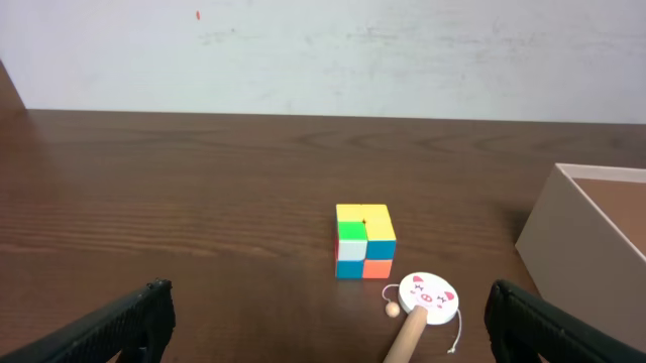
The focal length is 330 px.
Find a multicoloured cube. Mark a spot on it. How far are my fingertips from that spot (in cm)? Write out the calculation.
Where the fingertips would meet: at (323, 298), depth ≈ 9.5 cm
Multicoloured cube: at (366, 243), depth ≈ 28.0 cm
Ahead = object depth - fingertip depth = 28.0 - 9.5 = 18.5 cm
Right of the fingertips ≈ 3.5 cm
Down from the fingertips ≈ 1.9 cm
Total distance = √(ahead² + right² + down²) = √(18.5² + 3.5² + 1.9²) = 18.9 cm
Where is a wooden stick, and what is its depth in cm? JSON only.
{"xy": [407, 339], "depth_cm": 24.5}
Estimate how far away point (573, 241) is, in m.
0.255
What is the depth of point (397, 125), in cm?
59.3
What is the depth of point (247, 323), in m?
0.266
